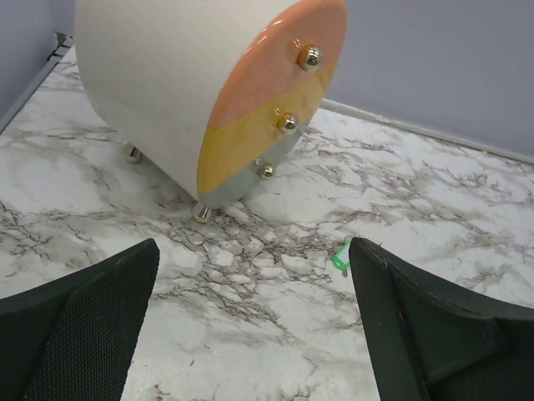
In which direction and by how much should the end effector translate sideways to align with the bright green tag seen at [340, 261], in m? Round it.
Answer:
Right 0.10 metres
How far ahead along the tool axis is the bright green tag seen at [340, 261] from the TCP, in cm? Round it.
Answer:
About 13 centimetres
